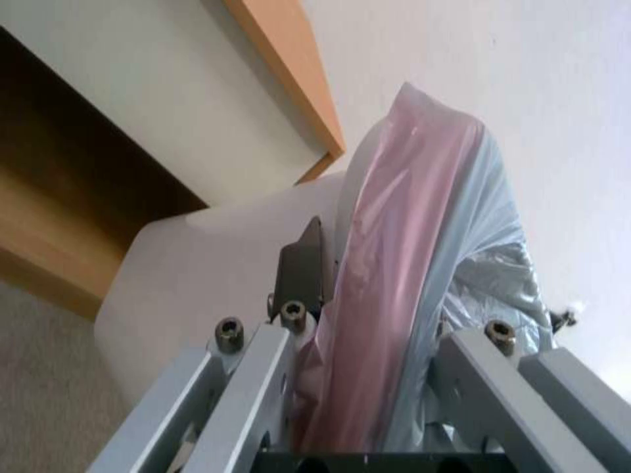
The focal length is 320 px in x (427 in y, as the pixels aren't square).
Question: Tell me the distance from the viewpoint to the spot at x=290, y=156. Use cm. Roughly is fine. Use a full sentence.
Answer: Seen from the camera, the spot at x=290, y=156 lies at a depth of 38 cm.

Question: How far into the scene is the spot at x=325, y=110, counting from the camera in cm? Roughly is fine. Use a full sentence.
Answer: The distance from the camera to the spot at x=325, y=110 is 37 cm.

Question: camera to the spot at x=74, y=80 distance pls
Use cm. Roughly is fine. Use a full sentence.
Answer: Judging by eye, the spot at x=74, y=80 is 29 cm from the camera.

